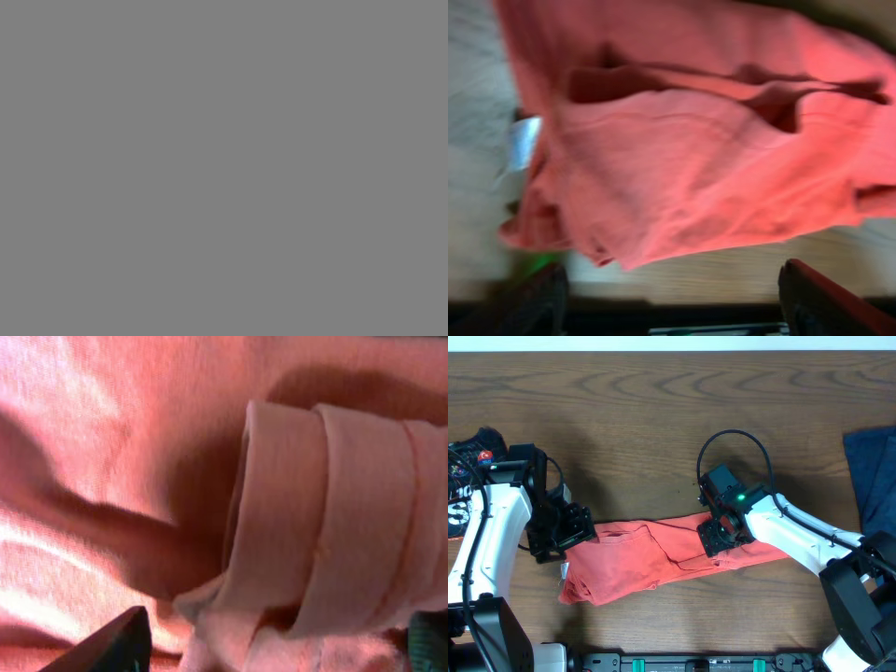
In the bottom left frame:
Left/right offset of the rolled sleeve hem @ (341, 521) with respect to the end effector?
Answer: right 1.1 cm
